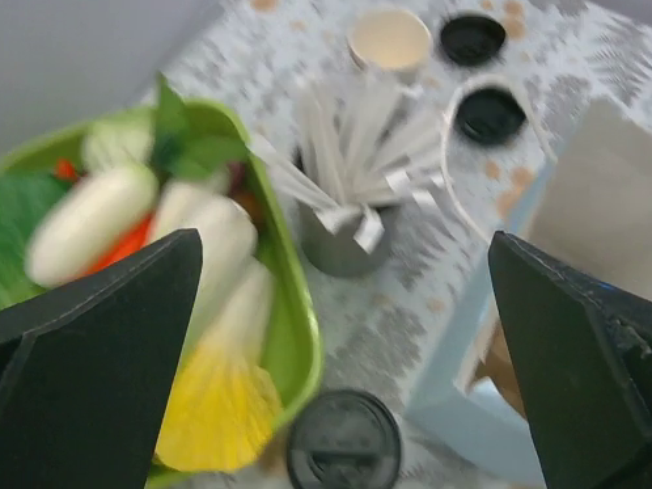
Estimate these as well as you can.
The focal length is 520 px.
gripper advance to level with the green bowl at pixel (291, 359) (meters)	0.11
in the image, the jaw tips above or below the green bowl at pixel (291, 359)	above
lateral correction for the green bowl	left
